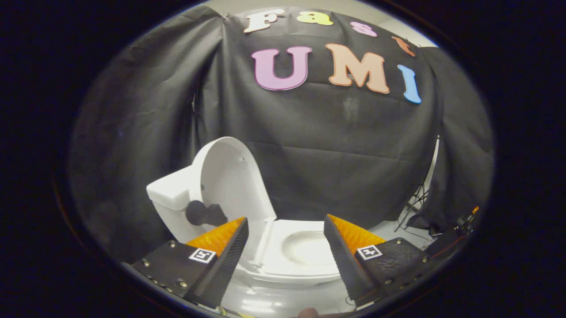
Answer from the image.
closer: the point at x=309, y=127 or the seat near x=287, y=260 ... The seat near x=287, y=260.
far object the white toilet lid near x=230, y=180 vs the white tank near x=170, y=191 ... The white toilet lid.
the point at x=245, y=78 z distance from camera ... 0.644 metres.
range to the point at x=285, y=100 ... 0.668 metres.
